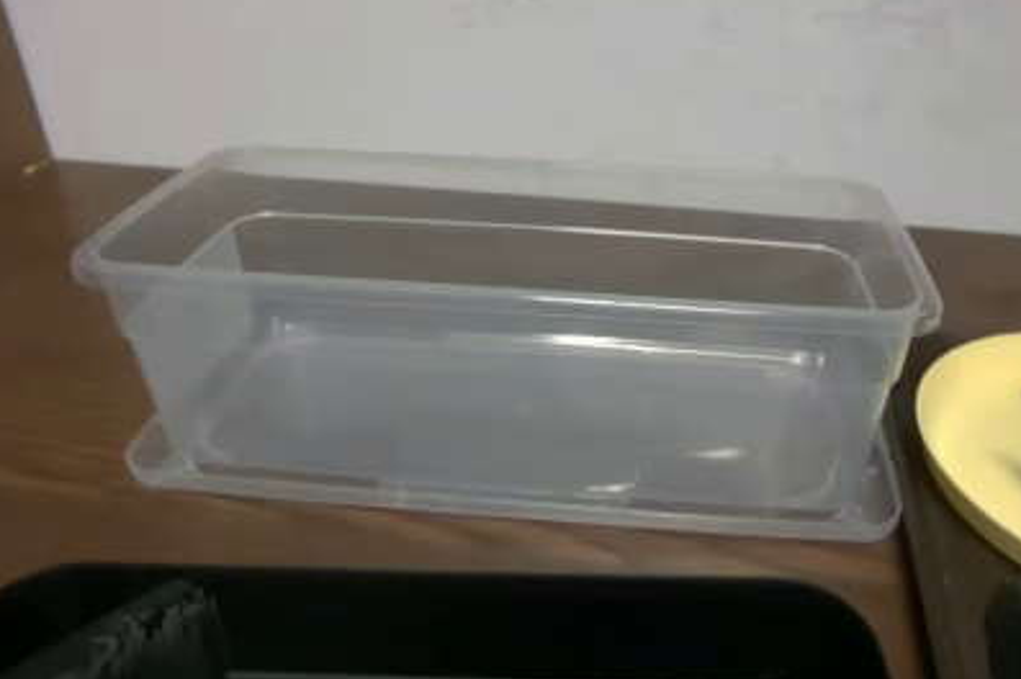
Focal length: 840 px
Query: Which one is closer up, the tub seen at (518, 327) or the black tray seen at (541, 633)?
Result: The black tray
Query: How long is the tub seen at (518, 327) please?
Result: 290 mm
